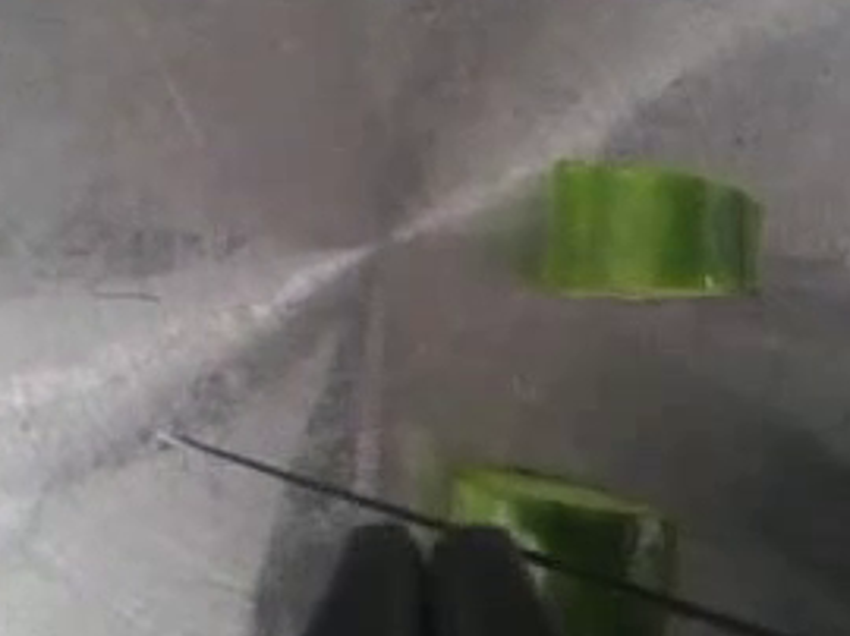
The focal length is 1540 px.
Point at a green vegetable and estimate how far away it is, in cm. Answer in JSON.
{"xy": [637, 228], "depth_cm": 17.9}
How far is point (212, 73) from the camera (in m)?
0.193
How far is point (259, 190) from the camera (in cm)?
19.3
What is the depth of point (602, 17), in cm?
20.2
